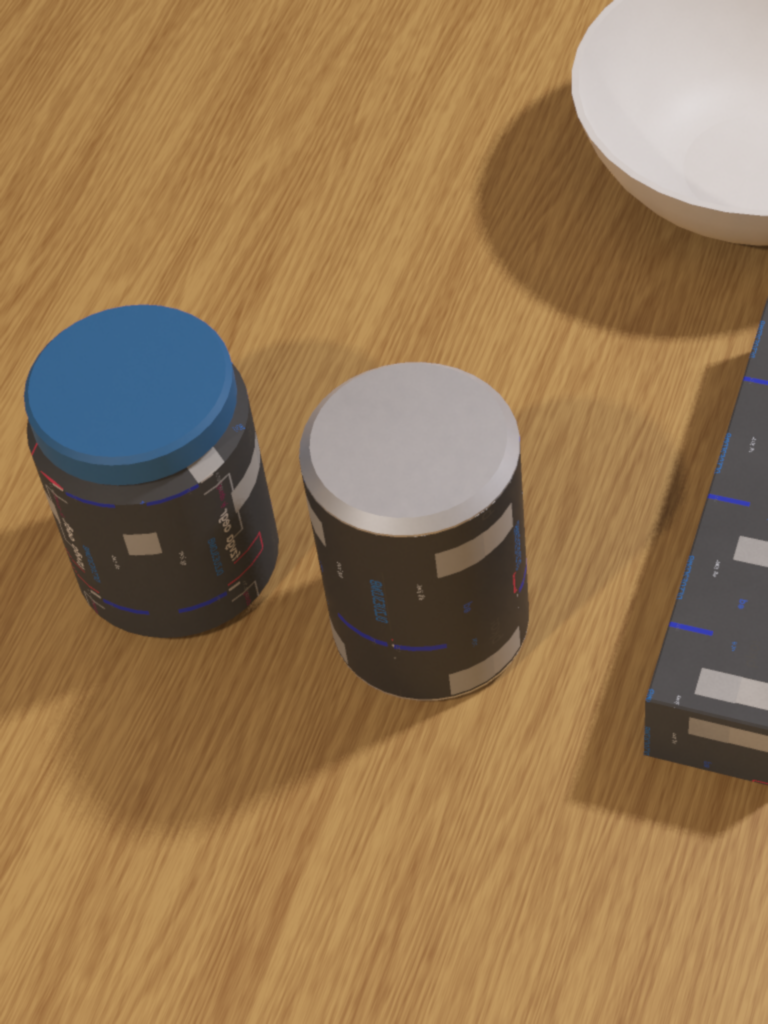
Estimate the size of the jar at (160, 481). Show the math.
True size: about 12.5 cm
Edge pixels: (100, 312), (212, 627)
Size in the image = sqrt((212 - 100)^2 + (627 - 312)^2) = 334 px
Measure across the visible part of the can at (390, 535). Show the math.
True size: about 7.2 cm
Edge pixels: (316, 548), (523, 514)
Size in the image = sqrt((523 - 316)^2 + (548 - 514)^2) = 210 px
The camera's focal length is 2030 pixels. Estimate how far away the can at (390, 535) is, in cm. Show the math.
Depth = focal length * true size / size in the image = 2030 * 7.2 / 210 = 69.6 cm
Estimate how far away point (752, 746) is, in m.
0.691
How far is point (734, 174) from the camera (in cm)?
88.4
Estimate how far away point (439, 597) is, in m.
0.685
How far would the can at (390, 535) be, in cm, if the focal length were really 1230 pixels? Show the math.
Depth = focal length * true size / size in the image = 1230 * 7.2 / 210 = 42.2 cm
